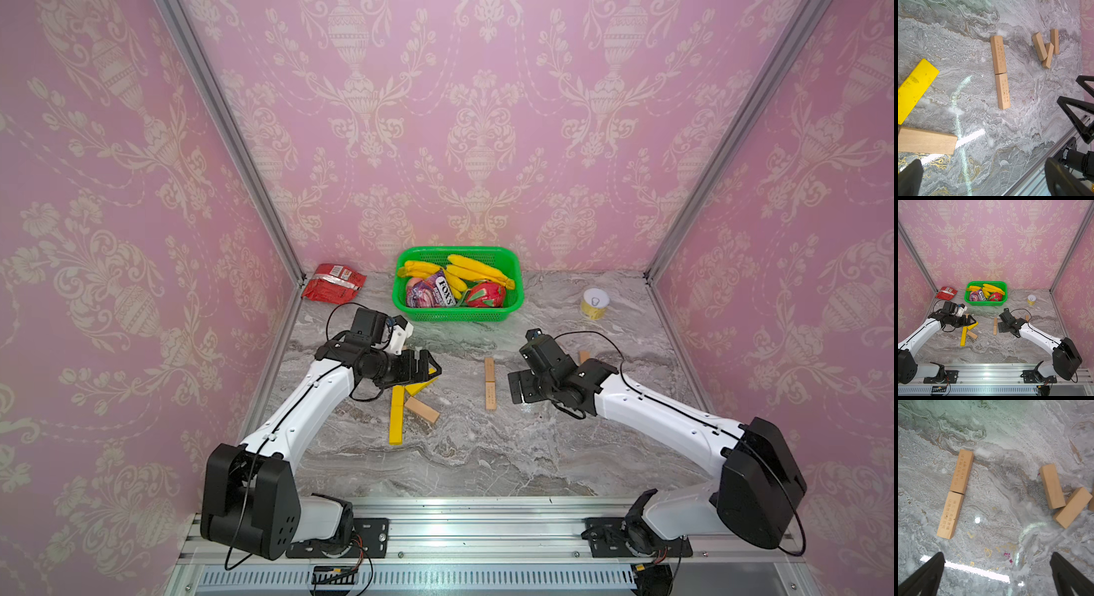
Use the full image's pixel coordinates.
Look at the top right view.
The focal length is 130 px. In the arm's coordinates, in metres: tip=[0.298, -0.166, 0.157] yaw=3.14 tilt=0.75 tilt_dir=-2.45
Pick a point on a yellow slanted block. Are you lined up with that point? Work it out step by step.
Yellow slanted block: at (909, 92)
Going straight down, the gripper lands at: (933, 123)
Offset right in the image: about -0.035 m
Offset up in the image: about 0.050 m
Image right, in the arm's axes = (cos(yaw), sin(yaw)) = (cos(3.14), sin(3.14)) = (-1.000, 0.002)
Image up, in the arm's axes = (-sin(yaw), cos(yaw)) = (-0.002, -1.000)
Move = offset right * image right + offset up * image up = -0.035 * (-1.000, 0.002) + 0.050 * (-0.002, -1.000) = (0.035, -0.050) m
Goal = tip + move = (0.298, -0.166) + (0.035, -0.050) = (0.333, -0.216) m
Distance to move = sqrt(0.035^2 + (-0.050)^2) = 0.061 m
Lined up (within 0.02 m)? 0.061 >= 0.02, so no
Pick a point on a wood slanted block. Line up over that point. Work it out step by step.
Wood slanted block: at (926, 141)
Going straight down, the gripper lands at: (933, 123)
Offset right in the image: about -0.014 m
Offset up in the image: about -0.020 m
Image right, in the arm's axes = (cos(yaw), sin(yaw)) = (cos(3.14), sin(3.14)) = (-1.000, 0.002)
Image up, in the arm's axes = (-sin(yaw), cos(yaw)) = (-0.002, -1.000)
Move = offset right * image right + offset up * image up = -0.014 * (-1.000, 0.002) + (-0.020) * (-0.002, -1.000) = (0.014, 0.020) m
Goal = tip + move = (0.298, -0.166) + (0.014, 0.020) = (0.312, -0.146) m
Distance to move = sqrt(0.014^2 + 0.020^2) = 0.024 m
Lined up before the move (within 0.02 m)? 0.024 >= 0.02, so no
